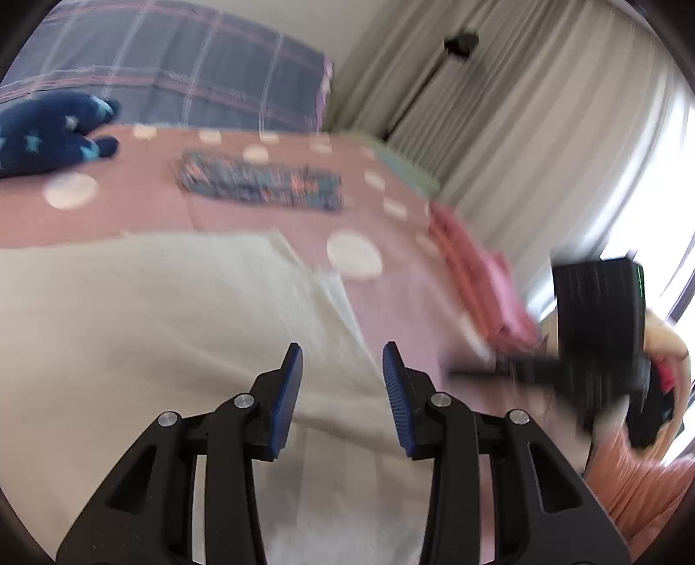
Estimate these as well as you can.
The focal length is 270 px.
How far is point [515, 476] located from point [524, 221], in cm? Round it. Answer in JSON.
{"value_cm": 115}
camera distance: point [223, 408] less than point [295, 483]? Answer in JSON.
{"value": true}
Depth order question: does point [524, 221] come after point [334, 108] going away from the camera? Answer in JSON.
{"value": false}
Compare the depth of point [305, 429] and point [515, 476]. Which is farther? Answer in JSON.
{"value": "point [305, 429]"}
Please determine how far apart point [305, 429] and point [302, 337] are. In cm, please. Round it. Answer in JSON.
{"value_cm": 7}
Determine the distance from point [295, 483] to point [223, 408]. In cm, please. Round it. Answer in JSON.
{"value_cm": 8}
